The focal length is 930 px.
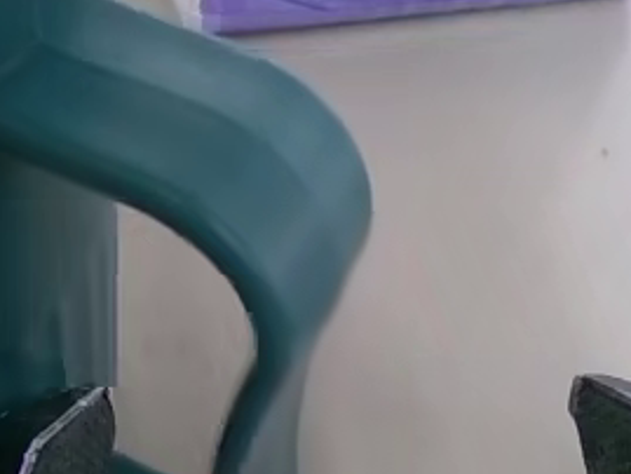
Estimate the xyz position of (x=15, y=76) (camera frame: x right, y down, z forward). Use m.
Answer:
(-0.023, -0.012, 0.071)

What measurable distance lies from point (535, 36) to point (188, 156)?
184 millimetres

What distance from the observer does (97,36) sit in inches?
3.00

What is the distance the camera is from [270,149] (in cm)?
7.4

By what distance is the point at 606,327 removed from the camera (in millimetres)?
171

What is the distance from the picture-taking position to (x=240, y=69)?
0.257 feet

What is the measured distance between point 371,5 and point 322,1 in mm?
13

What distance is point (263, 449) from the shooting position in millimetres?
96

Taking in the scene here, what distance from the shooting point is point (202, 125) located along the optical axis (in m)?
0.073

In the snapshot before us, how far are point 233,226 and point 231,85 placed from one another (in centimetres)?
1.4

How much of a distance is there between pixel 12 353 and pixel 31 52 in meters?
0.029

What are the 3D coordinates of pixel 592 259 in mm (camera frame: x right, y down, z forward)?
(53, 5, 183)

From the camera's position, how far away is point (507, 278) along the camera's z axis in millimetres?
176

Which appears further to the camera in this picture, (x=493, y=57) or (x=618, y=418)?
(x=493, y=57)

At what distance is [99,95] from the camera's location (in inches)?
2.82

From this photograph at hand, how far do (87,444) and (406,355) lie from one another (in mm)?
78

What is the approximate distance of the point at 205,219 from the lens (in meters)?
0.068

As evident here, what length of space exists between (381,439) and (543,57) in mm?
124

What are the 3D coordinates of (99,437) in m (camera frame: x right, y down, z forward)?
(-0.022, 0.021, 0.093)
